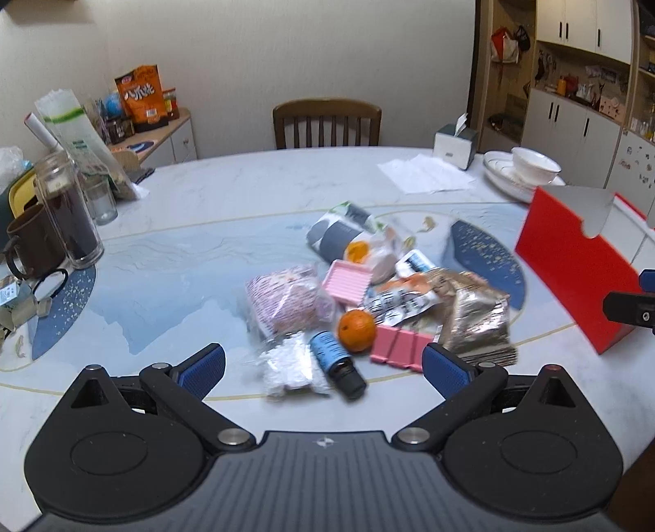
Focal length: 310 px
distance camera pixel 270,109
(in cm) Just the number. 116.9
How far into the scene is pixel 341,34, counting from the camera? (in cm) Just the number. 98.5
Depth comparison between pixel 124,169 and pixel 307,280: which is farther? pixel 124,169
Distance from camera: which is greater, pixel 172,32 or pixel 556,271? pixel 172,32
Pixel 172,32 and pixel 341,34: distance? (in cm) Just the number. 70.6
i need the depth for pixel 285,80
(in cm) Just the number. 109.4
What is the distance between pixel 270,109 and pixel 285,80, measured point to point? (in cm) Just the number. 14.5
